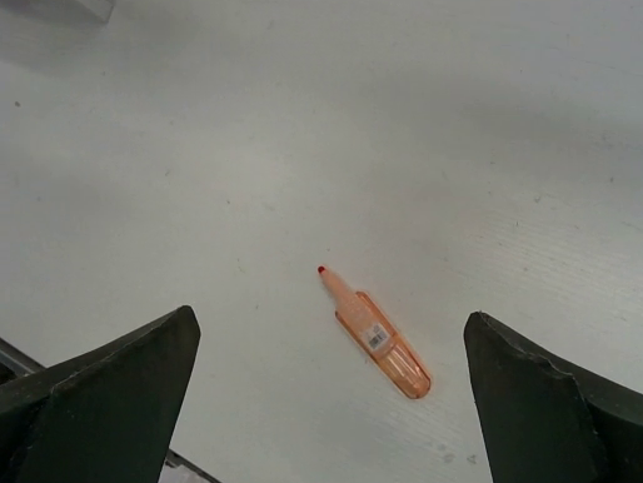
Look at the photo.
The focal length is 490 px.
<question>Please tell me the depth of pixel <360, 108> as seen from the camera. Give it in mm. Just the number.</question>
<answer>379</answer>
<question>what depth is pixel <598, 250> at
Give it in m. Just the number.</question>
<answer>0.306</answer>
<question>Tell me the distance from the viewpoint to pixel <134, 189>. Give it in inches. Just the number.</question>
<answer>17.4</answer>
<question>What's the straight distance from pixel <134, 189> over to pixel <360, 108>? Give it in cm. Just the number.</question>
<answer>21.2</answer>
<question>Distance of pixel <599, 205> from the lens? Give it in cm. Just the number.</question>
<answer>31.0</answer>
